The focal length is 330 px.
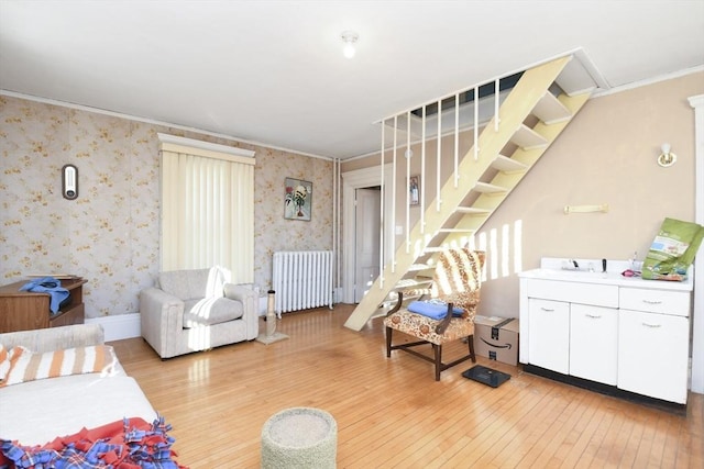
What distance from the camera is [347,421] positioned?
211 cm

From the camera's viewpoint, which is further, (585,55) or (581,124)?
(581,124)

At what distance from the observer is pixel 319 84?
2857 millimetres

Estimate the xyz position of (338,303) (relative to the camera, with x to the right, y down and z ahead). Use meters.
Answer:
(-0.24, 1.19, 5.68)

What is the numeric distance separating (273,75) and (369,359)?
104 inches

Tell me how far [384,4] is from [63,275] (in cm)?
371

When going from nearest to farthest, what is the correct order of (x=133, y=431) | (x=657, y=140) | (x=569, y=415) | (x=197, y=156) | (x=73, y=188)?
(x=133, y=431)
(x=569, y=415)
(x=657, y=140)
(x=73, y=188)
(x=197, y=156)

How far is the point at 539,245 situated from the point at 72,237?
4732 mm

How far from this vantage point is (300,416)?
1.62 m

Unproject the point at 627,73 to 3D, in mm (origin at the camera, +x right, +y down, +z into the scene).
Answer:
(2184, -1282, 2631)

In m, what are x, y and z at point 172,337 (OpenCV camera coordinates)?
(-1.66, 0.95, 3.06)

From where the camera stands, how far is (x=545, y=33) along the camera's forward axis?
2.13 metres

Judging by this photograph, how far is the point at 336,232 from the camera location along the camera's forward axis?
5703 mm

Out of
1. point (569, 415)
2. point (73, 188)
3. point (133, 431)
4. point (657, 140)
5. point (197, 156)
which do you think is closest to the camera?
point (133, 431)

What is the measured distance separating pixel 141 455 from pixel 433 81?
119 inches

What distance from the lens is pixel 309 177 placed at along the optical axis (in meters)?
5.34

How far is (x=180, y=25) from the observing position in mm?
2070

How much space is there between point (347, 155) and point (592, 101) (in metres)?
3.31

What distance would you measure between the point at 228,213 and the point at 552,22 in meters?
3.85

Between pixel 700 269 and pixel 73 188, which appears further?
pixel 73 188

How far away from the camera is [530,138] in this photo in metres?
3.03

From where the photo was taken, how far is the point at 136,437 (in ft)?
3.76

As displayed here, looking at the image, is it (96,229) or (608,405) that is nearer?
(608,405)
